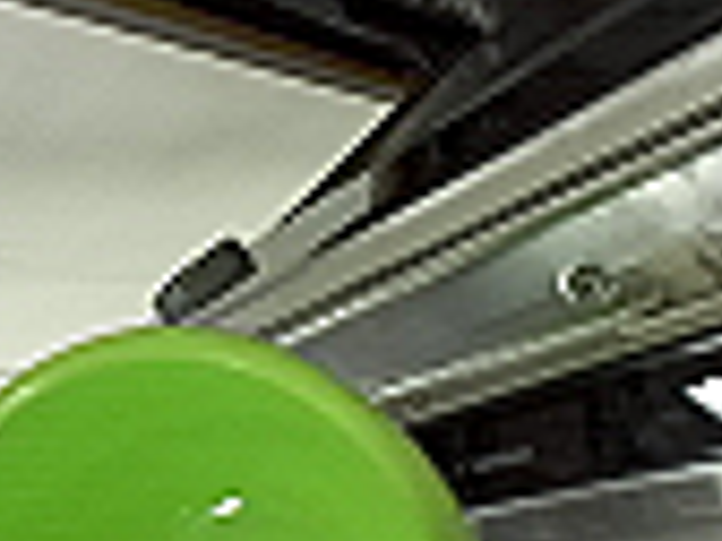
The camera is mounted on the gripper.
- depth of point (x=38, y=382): 164 mm
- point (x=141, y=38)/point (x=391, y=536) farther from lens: Point (x=141, y=38)
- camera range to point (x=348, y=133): 754 mm
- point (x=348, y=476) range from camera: 160 mm
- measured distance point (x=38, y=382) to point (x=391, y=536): 82 mm
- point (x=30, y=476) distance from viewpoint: 167 mm
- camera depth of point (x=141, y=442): 169 mm
